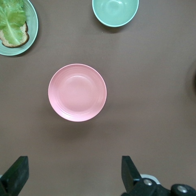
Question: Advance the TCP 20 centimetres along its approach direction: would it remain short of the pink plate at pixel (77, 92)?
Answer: Yes

